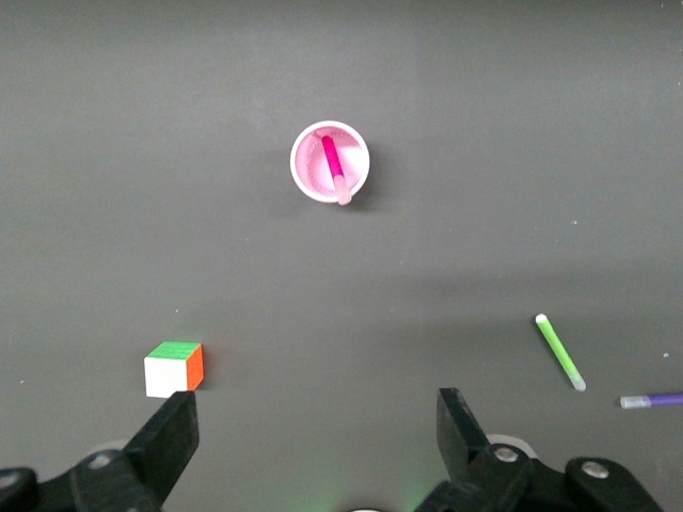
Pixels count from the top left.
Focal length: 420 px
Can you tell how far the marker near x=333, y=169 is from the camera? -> 487mm
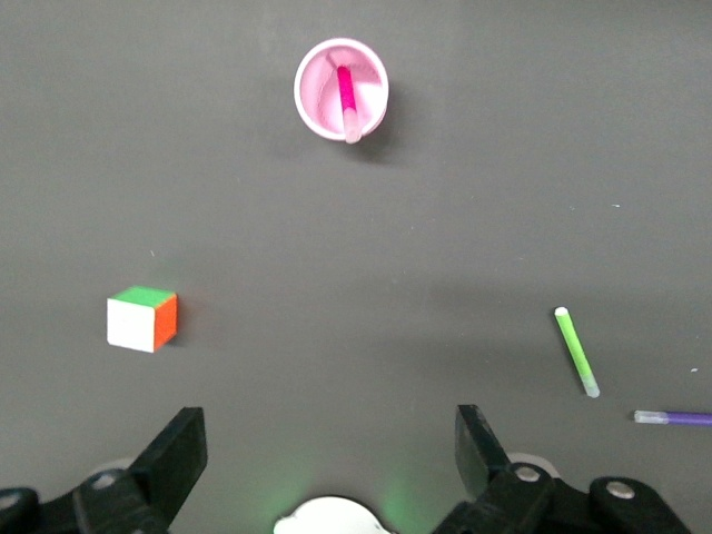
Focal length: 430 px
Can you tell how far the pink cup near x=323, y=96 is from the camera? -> 494mm
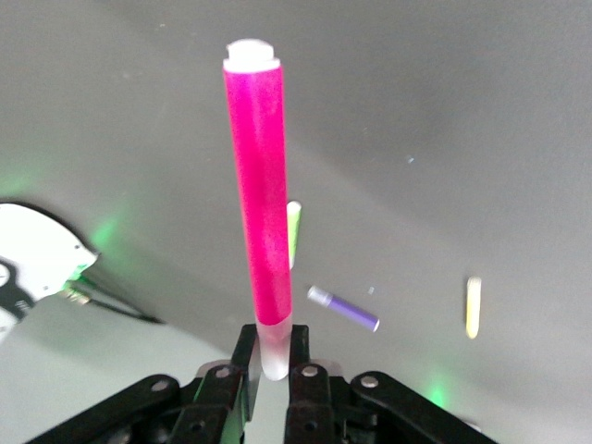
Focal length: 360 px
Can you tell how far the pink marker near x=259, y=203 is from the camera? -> 99mm
